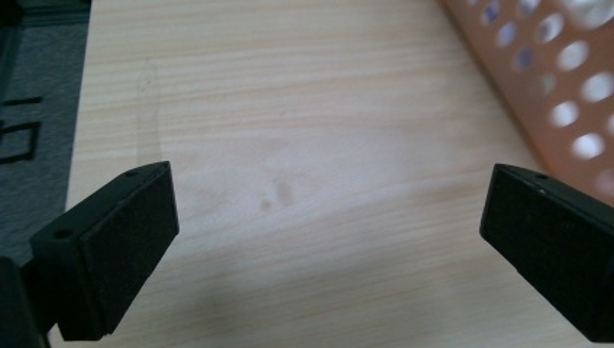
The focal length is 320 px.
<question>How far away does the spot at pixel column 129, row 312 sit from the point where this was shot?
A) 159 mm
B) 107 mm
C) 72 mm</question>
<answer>B</answer>
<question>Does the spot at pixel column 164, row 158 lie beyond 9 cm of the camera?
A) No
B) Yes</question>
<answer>B</answer>
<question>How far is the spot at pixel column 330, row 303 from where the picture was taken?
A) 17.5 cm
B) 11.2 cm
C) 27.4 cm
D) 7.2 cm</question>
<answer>B</answer>
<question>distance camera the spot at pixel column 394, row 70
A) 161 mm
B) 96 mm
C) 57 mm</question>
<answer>A</answer>
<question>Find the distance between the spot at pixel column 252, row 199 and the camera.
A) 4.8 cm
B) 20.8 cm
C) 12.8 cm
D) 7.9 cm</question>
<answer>C</answer>
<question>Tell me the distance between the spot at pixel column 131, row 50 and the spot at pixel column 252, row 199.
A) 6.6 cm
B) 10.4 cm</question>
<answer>B</answer>
